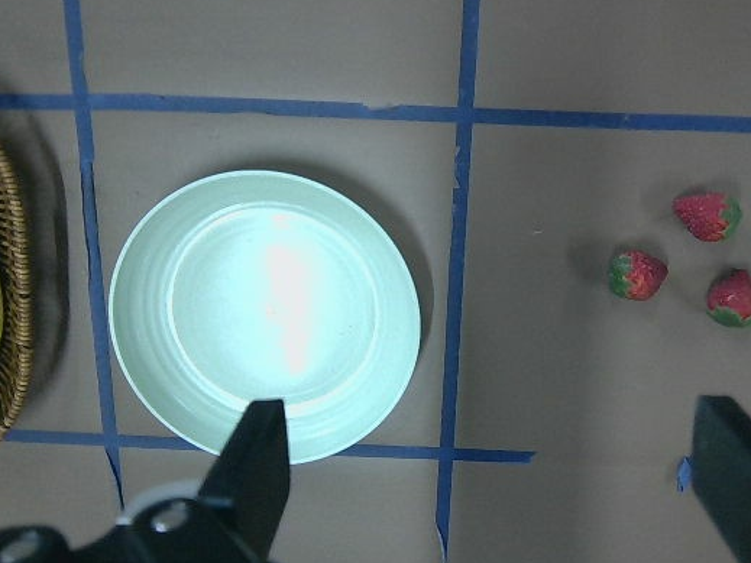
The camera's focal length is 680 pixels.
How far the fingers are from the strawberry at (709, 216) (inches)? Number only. 11.6
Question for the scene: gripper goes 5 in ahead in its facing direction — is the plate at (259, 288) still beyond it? Yep.
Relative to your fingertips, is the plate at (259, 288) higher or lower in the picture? Higher.
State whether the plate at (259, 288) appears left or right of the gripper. left
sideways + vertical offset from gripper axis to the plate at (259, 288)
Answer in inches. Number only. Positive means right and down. [-5.3, 1.7]
